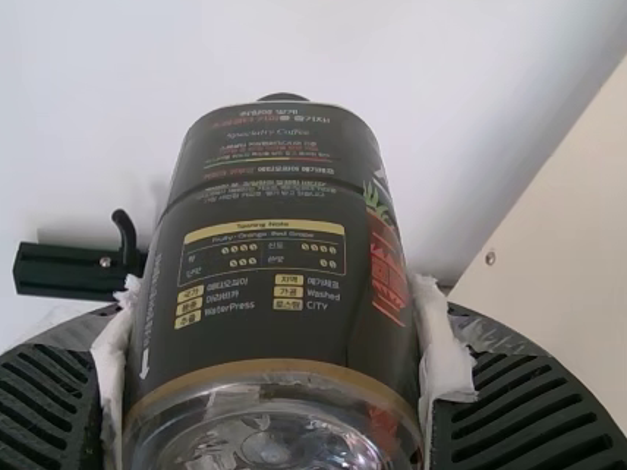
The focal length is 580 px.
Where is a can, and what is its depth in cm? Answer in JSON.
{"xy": [274, 437], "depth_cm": 9.6}
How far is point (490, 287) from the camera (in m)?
0.576
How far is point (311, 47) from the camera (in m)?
0.455
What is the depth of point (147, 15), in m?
0.425
